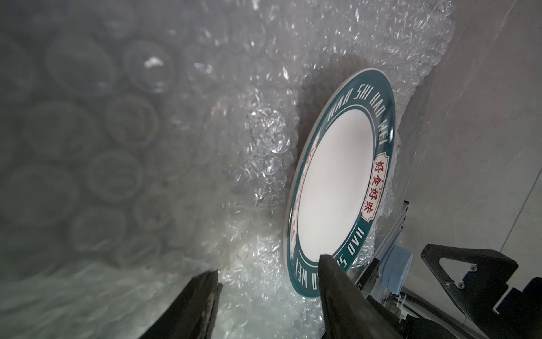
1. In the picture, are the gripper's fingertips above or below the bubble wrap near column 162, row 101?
Below.
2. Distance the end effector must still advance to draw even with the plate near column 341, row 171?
0.087 metres.
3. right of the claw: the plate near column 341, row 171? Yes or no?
Yes.
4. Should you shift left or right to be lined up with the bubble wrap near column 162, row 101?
Left.
